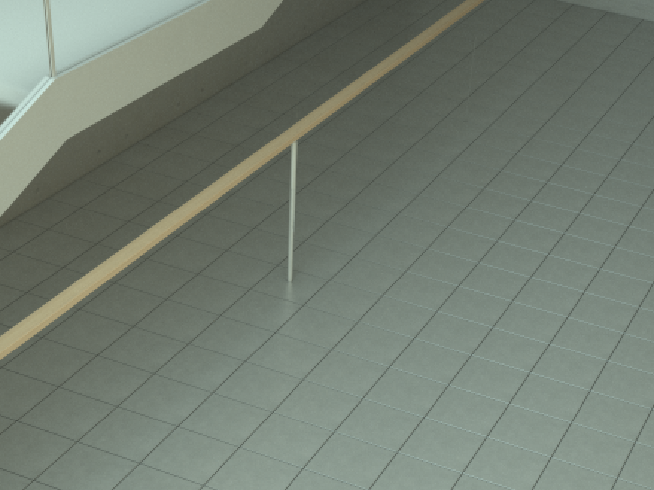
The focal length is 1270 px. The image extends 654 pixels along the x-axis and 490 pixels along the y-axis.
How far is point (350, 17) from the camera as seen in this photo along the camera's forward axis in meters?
11.1

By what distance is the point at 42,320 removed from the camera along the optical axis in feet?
16.3

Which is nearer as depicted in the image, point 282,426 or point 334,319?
point 282,426

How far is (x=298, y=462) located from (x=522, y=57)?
5.74m

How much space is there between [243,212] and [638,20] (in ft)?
17.3

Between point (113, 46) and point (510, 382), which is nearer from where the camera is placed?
point (113, 46)

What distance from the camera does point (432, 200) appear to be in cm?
816

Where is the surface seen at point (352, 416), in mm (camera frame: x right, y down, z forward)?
(117, 808, 6007)

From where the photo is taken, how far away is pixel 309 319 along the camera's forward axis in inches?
267

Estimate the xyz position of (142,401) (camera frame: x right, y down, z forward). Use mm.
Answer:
(-872, 738, 6026)

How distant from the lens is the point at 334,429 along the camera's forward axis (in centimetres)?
590

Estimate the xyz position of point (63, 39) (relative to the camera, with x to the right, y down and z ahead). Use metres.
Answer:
(-0.96, -0.72, 5.00)

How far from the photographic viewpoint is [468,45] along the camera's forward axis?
1073 centimetres

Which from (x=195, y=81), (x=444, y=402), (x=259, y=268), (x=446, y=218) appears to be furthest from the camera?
(x=195, y=81)

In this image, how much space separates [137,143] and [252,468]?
11.6ft

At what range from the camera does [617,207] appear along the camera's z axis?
8.23m

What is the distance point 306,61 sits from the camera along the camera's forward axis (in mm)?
10146

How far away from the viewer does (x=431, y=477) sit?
5610 mm

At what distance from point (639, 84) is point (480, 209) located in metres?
2.80

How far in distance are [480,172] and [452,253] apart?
1.20m

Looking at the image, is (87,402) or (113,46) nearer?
(113,46)

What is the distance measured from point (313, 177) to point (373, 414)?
8.60 feet

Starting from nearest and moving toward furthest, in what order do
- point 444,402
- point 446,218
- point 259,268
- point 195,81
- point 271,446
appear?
1. point 271,446
2. point 444,402
3. point 259,268
4. point 446,218
5. point 195,81
